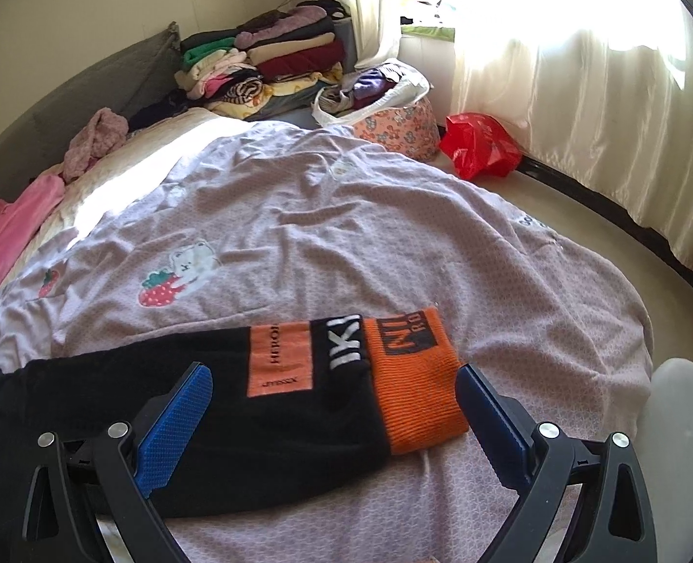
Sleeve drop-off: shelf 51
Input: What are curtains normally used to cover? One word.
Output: Windows
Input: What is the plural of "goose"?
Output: Geese
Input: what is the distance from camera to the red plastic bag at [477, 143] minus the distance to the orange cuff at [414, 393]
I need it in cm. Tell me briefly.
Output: It's 86.7 centimetres deeper.
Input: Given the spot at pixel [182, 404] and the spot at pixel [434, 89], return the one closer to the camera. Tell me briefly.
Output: Closer: the spot at pixel [182, 404]
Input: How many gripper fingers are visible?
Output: There are two gripper fingers.
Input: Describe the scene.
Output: A gripper is held over a bed with a pale patterned cover, where a dark sleeve with a bright cuff lies flat. Folded clothes are piled at the far end, near some bags on the floor. Sunlight comes in through light curtains.
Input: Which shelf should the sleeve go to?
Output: Shelf 51
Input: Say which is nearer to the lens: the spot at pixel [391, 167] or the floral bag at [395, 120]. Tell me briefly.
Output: The spot at pixel [391, 167] is nearer the lens.
